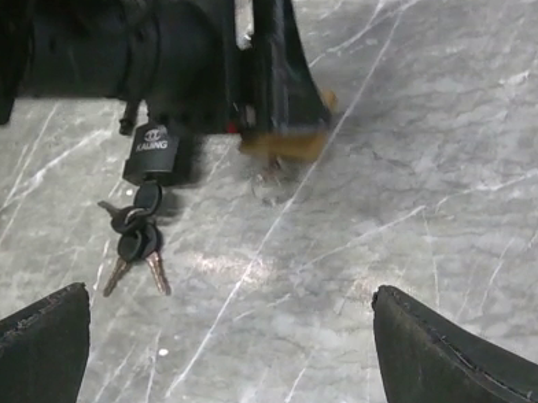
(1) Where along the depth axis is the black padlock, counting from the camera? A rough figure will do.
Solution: Approximately 422 mm.
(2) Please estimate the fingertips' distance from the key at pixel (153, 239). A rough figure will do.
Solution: I estimate 293 mm.
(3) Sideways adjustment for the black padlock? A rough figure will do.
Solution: 65 mm to the left.
